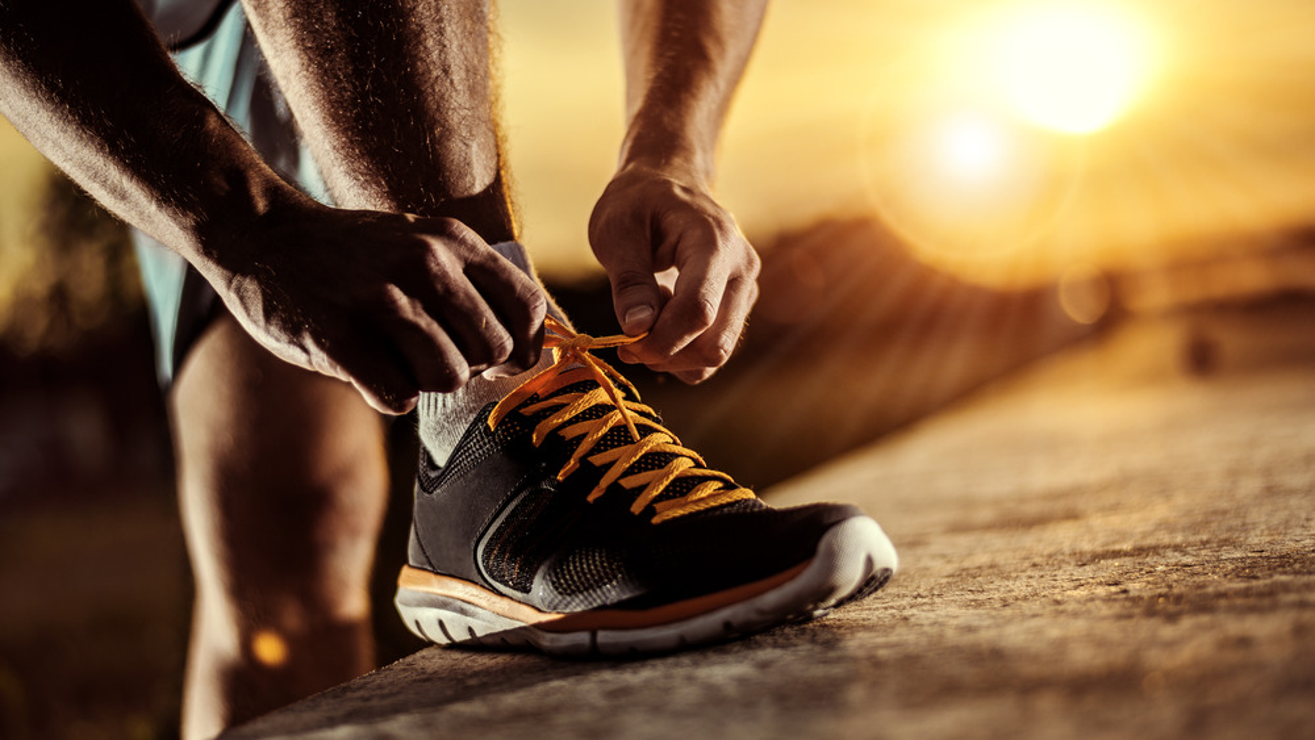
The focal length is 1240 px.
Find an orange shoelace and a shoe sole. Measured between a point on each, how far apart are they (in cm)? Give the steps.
Orange shoelace: at (621, 414), depth ≈ 77.5 cm
Shoe sole: at (659, 627), depth ≈ 67.7 cm
Difference in the image plane ≈ 11.5 cm
Depth difference = 77.5 − 67.7 = 9.8 cm
Distance = √(difference in the image plane² + depth difference²) = √(11.5² + 9.8²) = 15.1 cm
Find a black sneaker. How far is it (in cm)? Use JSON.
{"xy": [613, 529], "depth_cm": 70.5}
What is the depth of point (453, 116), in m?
0.797
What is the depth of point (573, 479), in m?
0.733
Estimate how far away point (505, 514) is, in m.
0.741
